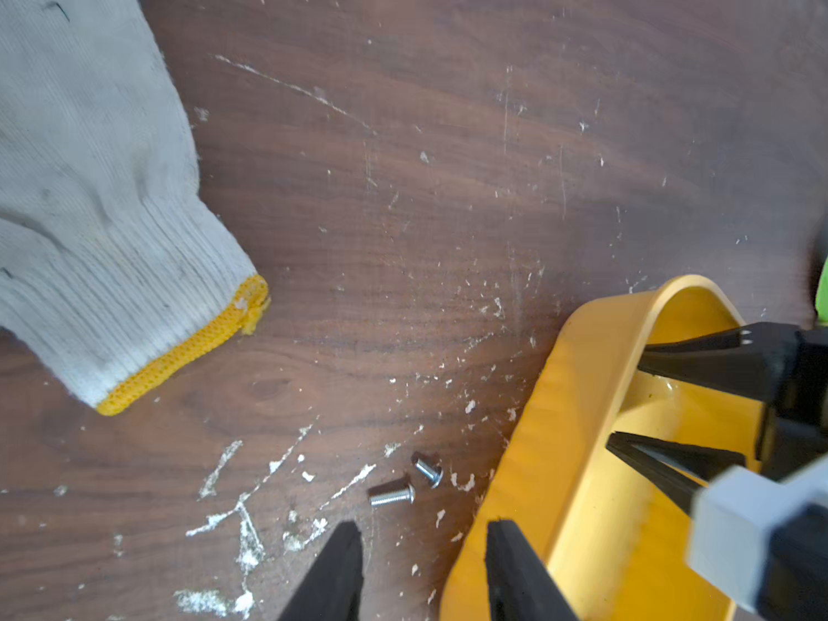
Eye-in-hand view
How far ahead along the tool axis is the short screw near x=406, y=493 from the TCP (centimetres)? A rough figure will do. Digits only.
7
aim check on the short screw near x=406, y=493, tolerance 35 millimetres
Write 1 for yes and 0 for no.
0
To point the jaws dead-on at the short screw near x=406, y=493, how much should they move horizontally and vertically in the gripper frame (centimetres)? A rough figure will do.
left by 1; down by 7
